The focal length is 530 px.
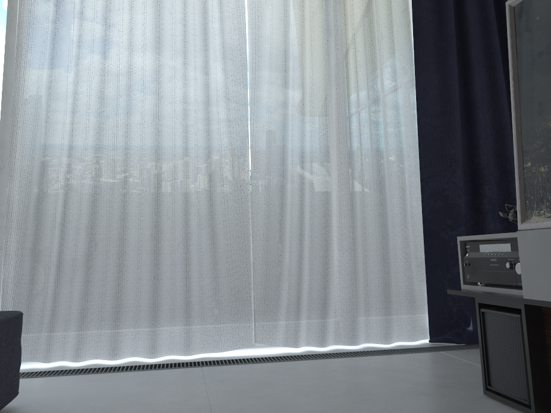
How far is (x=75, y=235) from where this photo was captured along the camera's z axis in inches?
96.6

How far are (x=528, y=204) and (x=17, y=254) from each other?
209 cm

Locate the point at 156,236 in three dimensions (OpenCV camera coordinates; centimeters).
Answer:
(-55, 14, 245)

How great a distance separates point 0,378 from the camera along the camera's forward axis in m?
1.54

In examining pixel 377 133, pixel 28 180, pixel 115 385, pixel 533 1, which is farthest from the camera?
pixel 377 133

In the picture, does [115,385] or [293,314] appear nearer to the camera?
[115,385]

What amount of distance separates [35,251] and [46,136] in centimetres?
52

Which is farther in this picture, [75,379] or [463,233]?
[463,233]

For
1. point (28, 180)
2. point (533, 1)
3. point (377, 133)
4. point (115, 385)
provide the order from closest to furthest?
1. point (533, 1)
2. point (115, 385)
3. point (28, 180)
4. point (377, 133)

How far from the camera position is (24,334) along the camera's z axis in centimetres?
234

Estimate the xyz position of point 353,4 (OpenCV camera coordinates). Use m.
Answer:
(0.43, -1.12, 2.83)

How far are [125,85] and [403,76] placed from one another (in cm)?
147

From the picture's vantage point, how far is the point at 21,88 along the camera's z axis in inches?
95.6

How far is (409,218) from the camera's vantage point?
2759 millimetres

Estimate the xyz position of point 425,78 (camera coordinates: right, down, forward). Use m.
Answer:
(0.82, -0.70, 2.80)

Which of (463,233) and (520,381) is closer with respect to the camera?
(520,381)

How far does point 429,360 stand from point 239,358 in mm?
825

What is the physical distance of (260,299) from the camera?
2.56 m

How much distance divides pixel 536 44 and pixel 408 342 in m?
1.71

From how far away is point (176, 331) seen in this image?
2.48m

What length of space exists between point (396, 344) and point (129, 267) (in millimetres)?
1359

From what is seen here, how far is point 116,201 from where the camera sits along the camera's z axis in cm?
248

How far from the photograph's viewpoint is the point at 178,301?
2.49 m
